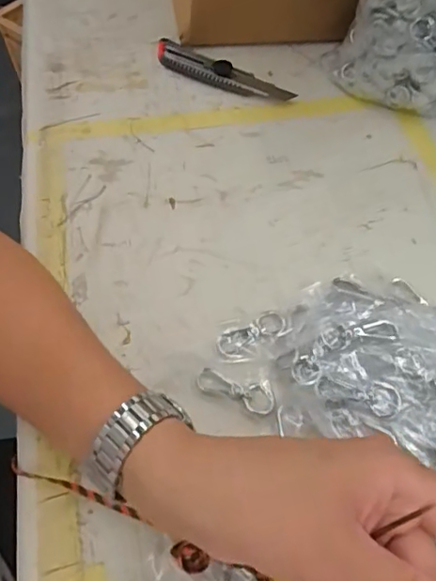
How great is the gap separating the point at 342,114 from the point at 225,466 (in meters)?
0.413

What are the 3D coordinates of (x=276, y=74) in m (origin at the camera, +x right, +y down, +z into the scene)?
(0.069, -0.251, 0.582)

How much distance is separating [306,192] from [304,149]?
0.054 metres

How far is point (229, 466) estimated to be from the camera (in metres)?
0.269

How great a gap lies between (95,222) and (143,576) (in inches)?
10.38

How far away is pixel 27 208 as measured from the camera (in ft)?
1.516

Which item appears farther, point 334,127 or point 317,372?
point 334,127

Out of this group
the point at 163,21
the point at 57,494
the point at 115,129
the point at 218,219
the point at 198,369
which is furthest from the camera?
the point at 163,21

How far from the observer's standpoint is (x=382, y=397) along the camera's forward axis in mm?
376

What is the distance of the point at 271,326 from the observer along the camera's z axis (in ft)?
1.382

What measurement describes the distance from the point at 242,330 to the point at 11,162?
1410mm

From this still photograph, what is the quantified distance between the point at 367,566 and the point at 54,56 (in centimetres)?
55.5

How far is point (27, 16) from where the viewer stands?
0.591 m

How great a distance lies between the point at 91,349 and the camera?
1.104ft

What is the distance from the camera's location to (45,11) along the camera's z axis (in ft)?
1.975

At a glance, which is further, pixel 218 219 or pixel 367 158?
pixel 367 158

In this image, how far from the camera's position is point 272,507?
256 millimetres

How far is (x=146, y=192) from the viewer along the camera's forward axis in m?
0.477

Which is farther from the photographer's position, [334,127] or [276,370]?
[334,127]

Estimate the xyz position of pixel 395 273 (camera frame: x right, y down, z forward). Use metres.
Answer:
(0.151, -0.016, 0.455)

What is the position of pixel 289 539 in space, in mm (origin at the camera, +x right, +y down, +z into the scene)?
(31, 107, 252)

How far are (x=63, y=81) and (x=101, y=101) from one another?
50mm

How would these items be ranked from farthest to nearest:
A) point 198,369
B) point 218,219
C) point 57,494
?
point 218,219
point 198,369
point 57,494
